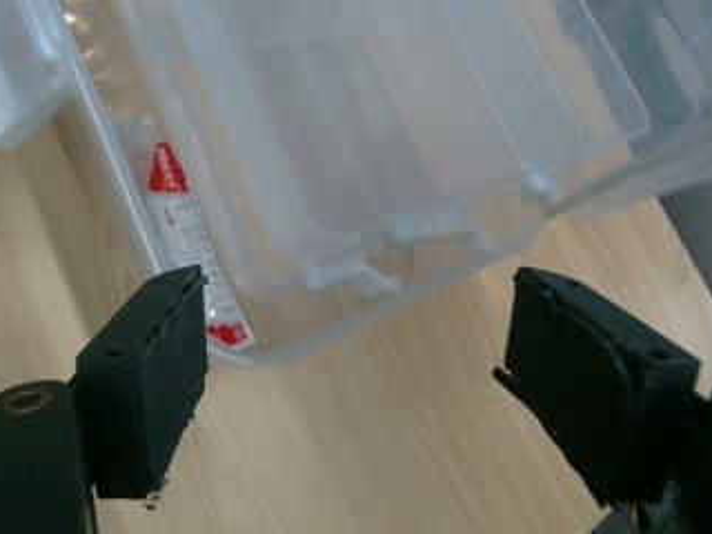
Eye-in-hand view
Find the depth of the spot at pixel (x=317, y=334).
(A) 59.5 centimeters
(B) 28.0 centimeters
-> B
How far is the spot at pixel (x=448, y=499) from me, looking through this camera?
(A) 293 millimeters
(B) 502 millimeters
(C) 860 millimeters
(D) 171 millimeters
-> A
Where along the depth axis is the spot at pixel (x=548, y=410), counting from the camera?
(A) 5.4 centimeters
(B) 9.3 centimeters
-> B
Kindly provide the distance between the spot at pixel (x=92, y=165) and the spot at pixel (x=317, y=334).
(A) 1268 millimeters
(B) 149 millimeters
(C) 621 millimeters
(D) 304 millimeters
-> B
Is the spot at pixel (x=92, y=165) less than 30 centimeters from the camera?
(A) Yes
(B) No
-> A
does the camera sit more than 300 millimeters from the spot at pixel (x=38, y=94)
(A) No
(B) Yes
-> A
